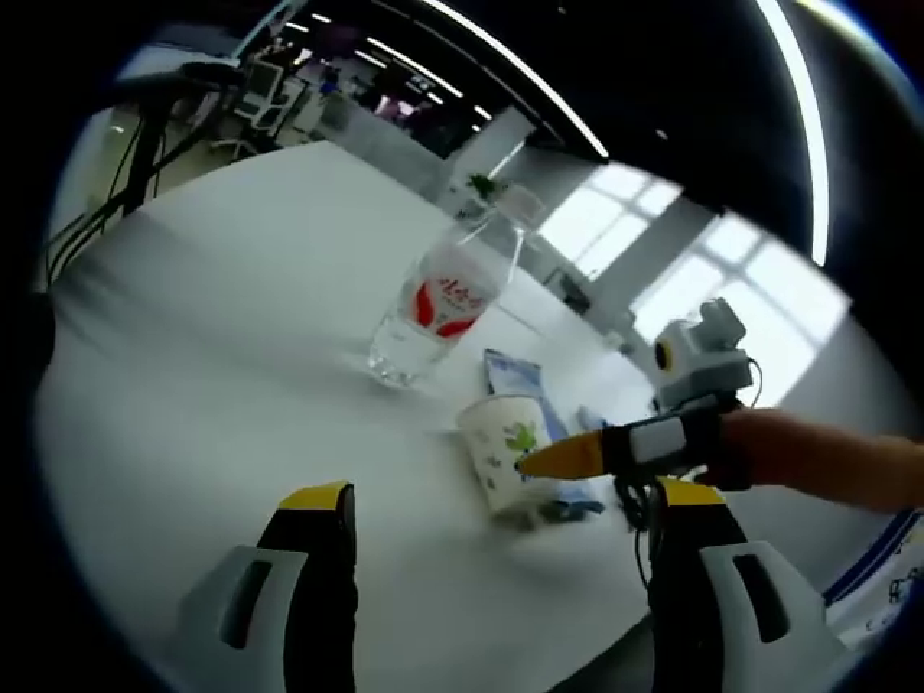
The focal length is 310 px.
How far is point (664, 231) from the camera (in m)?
2.784
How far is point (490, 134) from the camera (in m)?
4.241
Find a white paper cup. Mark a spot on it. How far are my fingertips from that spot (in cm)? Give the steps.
Where the fingertips would meet: at (486, 473), depth ≈ 12.4 cm
White paper cup: at (501, 426), depth ≈ 21.2 cm
Ahead = object depth - fingertip depth = 21.2 - 12.4 = 8.8 cm
Right of the fingertips ≈ 0.9 cm
Down from the fingertips ≈ 0.0 cm
Straight-line distance = √(ahead² + right² + down²) = √(8.8² + 0.9² + 0.0²) = 8.8 cm
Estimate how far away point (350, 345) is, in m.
0.232
